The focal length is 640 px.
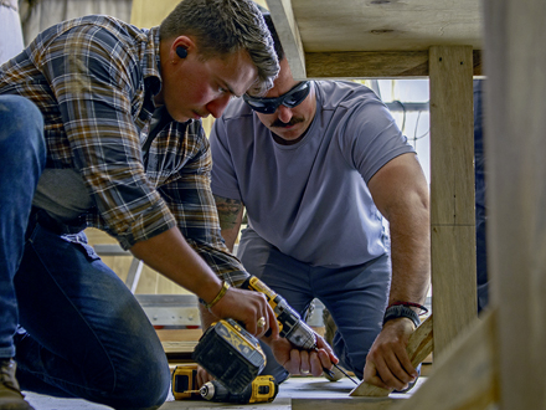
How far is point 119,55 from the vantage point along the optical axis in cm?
166

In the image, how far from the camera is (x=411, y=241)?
222 cm

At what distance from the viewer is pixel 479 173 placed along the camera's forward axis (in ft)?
9.78

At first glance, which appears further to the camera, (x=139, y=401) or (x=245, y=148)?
(x=245, y=148)

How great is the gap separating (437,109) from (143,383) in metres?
1.12

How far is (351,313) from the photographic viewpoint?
2.89 meters

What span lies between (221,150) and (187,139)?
81cm

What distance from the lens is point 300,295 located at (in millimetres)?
2964

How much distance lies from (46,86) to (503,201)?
137cm

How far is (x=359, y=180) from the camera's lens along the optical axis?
2877 millimetres

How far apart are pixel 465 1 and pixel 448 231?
1.95 feet

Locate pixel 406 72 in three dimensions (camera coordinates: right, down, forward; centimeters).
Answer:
(41, -40, 198)

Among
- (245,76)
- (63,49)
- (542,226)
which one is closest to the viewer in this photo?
(542,226)

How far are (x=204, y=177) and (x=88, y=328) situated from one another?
2.27 ft

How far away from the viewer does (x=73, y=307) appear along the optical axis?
1.78 m

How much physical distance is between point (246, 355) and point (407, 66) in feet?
3.24

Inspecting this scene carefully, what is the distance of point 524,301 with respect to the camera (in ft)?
2.15

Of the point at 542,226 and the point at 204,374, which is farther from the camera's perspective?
the point at 204,374

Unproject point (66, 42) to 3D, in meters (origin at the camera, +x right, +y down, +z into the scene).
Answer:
(-0.52, -0.41, 1.61)

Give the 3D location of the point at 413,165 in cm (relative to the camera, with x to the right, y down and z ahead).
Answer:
(51, -14, 235)

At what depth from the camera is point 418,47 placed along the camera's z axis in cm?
194

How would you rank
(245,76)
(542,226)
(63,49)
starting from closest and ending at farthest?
(542,226) → (63,49) → (245,76)

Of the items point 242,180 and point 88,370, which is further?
point 242,180
